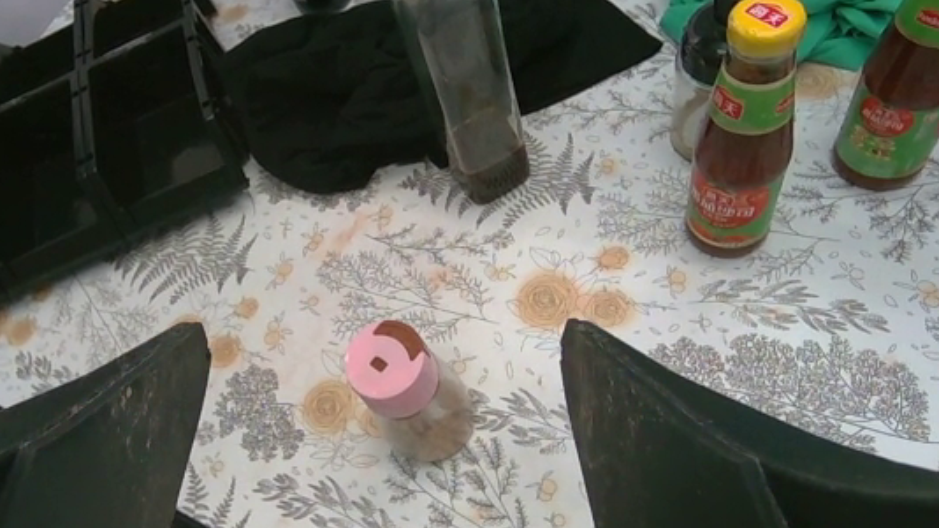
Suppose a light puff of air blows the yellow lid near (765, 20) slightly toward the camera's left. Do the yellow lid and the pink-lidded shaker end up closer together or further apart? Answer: Closer together
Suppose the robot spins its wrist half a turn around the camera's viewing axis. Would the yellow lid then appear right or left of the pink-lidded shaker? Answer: Left
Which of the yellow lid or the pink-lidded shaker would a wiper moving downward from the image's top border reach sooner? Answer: The yellow lid
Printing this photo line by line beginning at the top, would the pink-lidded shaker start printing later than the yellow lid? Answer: Yes
